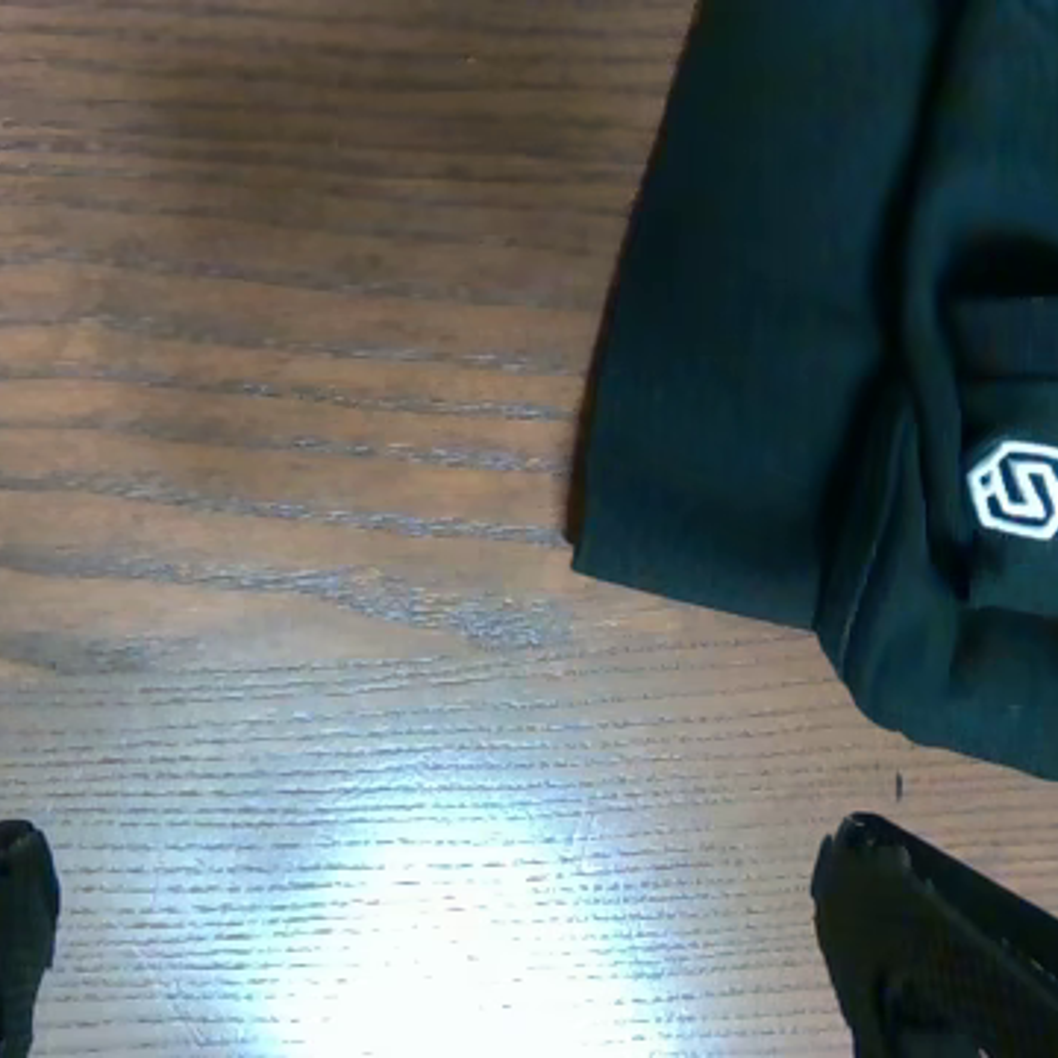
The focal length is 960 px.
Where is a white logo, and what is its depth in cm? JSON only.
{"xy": [1030, 480], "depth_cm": 16.5}
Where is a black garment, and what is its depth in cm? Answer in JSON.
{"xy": [1003, 233], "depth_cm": 18.3}
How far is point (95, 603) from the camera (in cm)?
19.2
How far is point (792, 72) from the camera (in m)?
0.189
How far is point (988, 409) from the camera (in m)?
0.169
